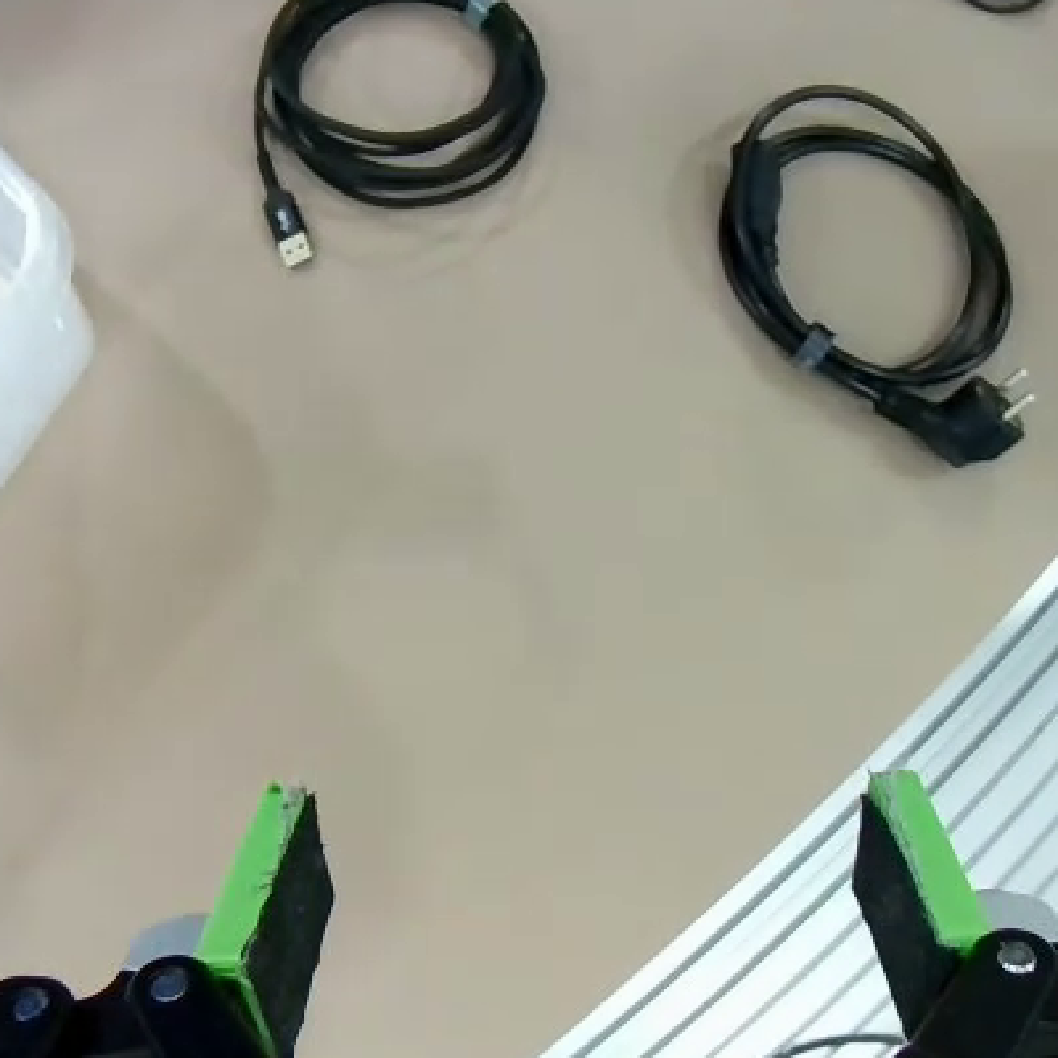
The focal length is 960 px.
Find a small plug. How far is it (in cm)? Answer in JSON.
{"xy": [974, 424], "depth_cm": 40.4}
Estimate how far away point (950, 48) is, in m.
0.464
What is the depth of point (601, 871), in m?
0.393
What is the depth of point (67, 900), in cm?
35.5
